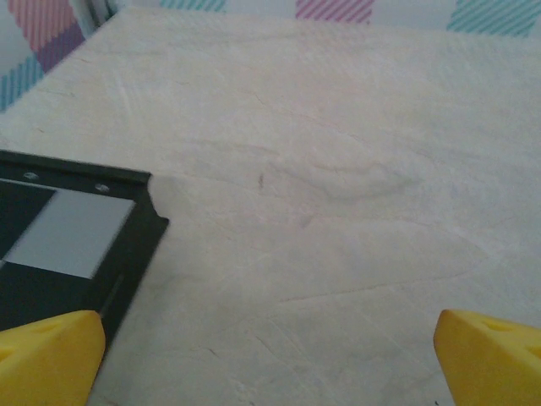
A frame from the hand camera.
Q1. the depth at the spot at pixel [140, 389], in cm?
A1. Around 14.2 centimetres

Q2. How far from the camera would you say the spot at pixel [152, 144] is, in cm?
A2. Around 24.3 centimetres

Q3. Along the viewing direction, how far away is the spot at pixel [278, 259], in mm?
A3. Around 183 millimetres

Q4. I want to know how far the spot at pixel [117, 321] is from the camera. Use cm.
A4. Around 15.5 centimetres

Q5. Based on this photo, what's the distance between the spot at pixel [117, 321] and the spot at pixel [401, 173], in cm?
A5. Around 19.1 centimetres

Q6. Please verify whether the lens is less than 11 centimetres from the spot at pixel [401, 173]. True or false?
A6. False

